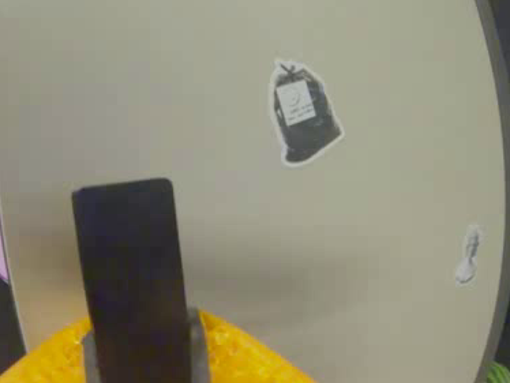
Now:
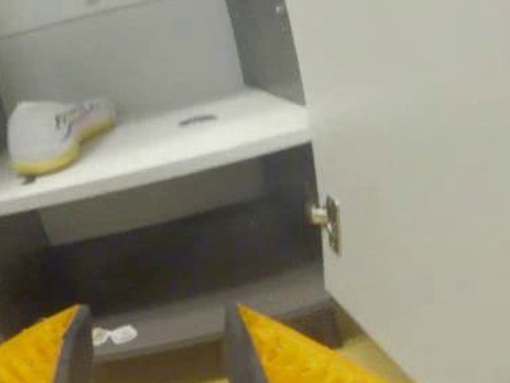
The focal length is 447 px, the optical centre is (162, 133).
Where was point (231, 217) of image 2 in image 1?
out of view
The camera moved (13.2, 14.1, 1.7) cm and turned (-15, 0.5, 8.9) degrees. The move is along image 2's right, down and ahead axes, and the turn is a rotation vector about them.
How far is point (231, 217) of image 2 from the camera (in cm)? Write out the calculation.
In image 1: out of view, so can't triangulate
Depth by eye ≈ 60.3 cm
